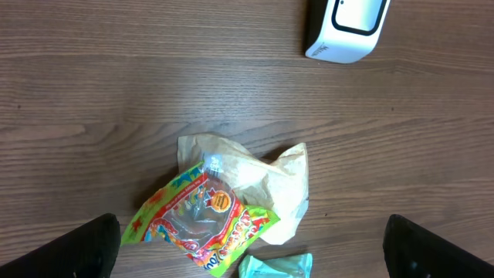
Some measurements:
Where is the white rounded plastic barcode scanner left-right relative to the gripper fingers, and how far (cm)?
13 cm to the right
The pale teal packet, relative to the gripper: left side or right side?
Right
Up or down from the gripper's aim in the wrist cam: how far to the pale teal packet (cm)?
27 cm down
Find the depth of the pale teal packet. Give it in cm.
38 cm
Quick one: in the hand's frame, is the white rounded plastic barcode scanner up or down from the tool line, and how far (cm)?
7 cm up
